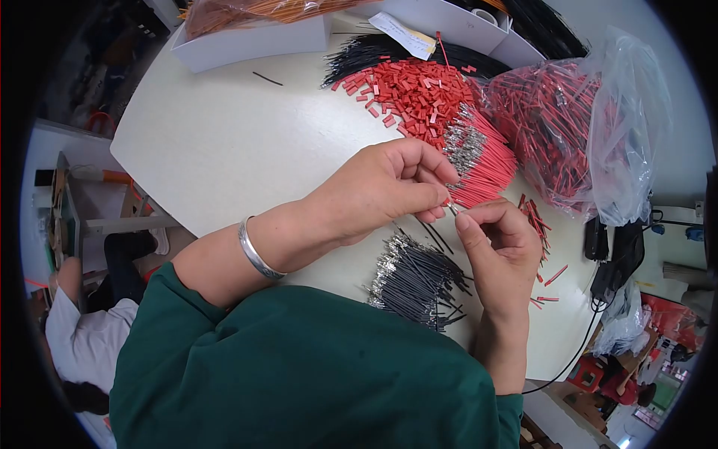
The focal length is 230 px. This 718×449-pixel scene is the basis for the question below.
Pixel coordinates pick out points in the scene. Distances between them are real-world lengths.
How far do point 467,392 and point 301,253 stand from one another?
0.22m

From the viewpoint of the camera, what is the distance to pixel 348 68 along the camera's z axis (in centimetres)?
23.7

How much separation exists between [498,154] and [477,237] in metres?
0.13

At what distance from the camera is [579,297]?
12.06 inches

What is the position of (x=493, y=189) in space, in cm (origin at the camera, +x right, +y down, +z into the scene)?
(15.4, -4.3, 25.9)

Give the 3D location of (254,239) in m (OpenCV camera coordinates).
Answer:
(-0.100, 0.014, 0.178)

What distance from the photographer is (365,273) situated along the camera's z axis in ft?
0.86

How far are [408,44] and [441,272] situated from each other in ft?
0.96

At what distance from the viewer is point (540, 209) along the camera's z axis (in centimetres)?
27.9

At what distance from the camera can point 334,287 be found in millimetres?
257

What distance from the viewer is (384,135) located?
10.05 inches

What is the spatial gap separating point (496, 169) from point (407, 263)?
15.8cm

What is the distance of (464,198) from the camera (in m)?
0.26

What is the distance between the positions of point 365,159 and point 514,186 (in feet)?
0.74

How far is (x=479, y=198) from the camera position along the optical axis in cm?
26.6

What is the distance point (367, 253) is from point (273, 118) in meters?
0.20

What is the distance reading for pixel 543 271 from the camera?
28.5 centimetres

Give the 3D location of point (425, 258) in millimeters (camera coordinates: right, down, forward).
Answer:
(60, 40, 253)
